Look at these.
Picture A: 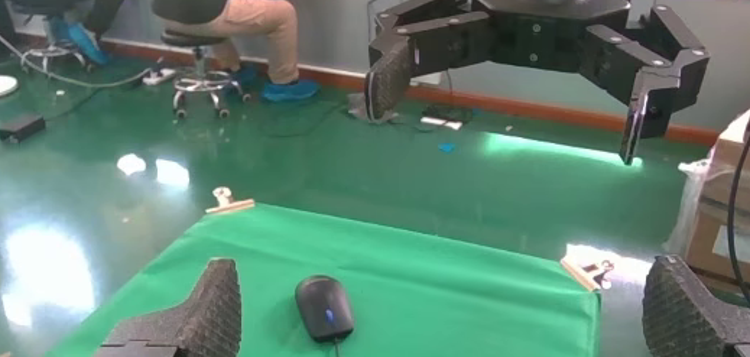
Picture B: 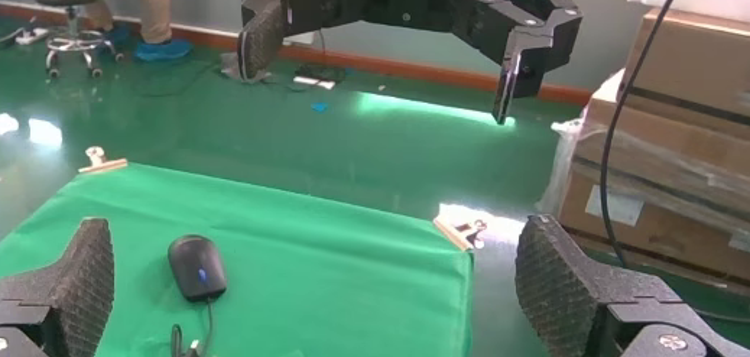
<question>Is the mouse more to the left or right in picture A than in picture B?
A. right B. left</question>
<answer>A</answer>
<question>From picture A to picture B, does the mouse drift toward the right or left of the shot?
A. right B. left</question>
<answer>B</answer>
